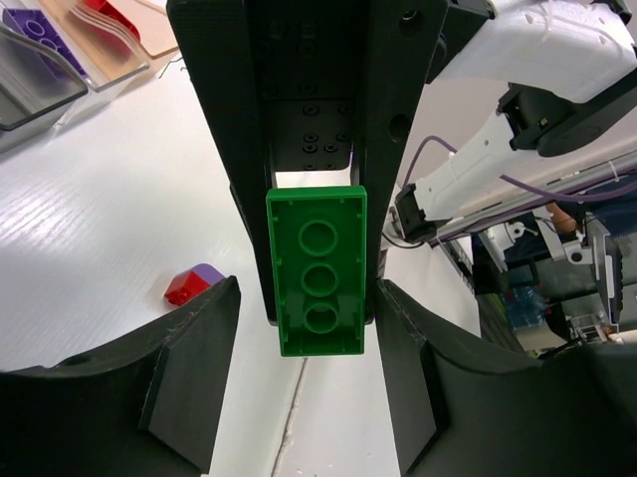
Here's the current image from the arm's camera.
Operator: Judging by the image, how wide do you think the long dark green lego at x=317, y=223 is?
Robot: about 3.3cm
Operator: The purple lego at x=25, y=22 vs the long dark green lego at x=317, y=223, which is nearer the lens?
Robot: the long dark green lego
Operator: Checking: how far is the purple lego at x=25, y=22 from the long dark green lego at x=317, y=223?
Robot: about 37.1cm
